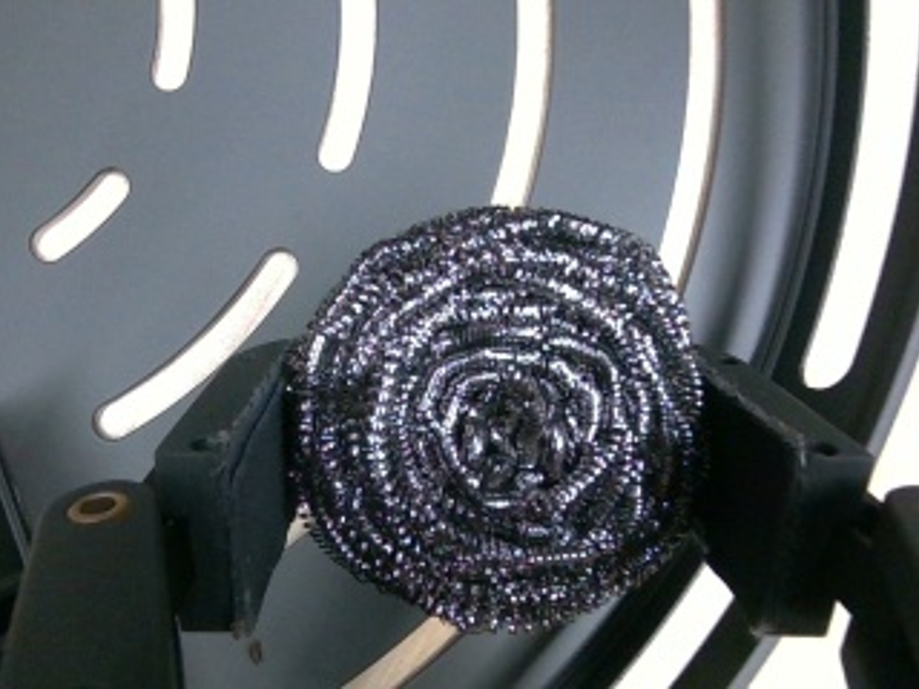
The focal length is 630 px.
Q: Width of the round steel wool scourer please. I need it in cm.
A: 5.5 centimetres
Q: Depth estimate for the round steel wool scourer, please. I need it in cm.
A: 8.1 centimetres
